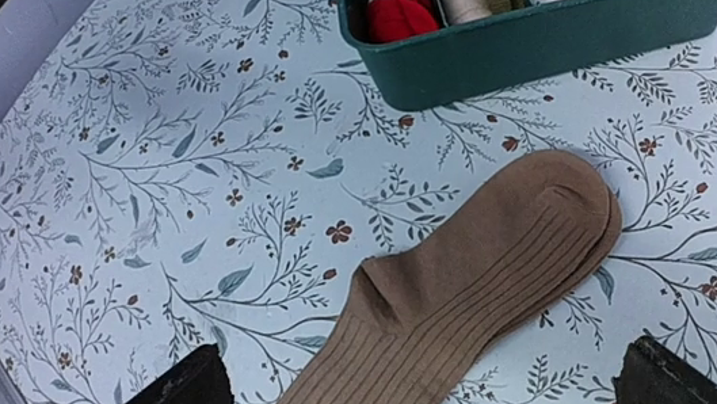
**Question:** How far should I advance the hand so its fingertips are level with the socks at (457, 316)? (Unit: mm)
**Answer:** About 117 mm

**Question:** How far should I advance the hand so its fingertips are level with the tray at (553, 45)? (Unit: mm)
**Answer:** About 231 mm

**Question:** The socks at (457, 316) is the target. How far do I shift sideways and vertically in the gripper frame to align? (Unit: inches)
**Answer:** Right 0.8 in and down 4.3 in

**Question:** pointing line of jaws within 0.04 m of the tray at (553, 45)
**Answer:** Nope

